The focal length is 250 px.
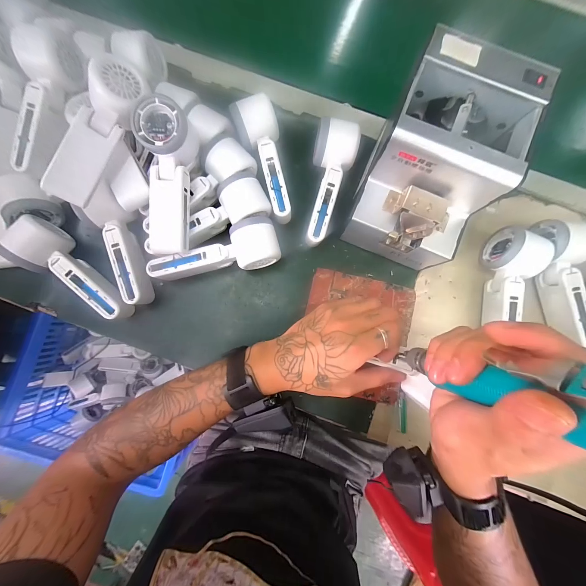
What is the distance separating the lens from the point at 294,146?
36.4 centimetres

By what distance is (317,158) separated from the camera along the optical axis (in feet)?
1.114

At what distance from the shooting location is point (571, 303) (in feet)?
1.015

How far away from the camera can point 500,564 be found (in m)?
0.218

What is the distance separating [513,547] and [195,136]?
537mm

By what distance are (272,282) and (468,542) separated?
32.8 cm

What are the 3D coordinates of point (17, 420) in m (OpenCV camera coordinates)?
(-0.698, 0.323, 0.632)

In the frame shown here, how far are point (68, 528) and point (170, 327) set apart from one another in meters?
0.201

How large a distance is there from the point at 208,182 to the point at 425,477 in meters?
0.396

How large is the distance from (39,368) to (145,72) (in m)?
0.732

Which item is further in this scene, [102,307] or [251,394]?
[102,307]

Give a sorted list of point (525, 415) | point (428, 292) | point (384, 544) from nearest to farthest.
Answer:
1. point (525, 415)
2. point (428, 292)
3. point (384, 544)

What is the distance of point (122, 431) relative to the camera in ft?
0.838

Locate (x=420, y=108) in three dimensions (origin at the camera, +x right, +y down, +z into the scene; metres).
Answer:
(0.145, -0.210, 0.284)

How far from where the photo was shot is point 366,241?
0.350m

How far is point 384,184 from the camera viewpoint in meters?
0.284

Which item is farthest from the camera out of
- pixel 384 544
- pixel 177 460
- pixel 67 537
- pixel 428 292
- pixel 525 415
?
pixel 384 544

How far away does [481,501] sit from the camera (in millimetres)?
198

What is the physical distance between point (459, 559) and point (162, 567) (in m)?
0.281

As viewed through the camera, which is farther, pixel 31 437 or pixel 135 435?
pixel 31 437

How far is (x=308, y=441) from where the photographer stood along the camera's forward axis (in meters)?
0.423

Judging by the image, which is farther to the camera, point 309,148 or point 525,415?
point 309,148

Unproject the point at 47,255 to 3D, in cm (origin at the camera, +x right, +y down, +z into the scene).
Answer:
(-30.1, -4.6, 30.6)
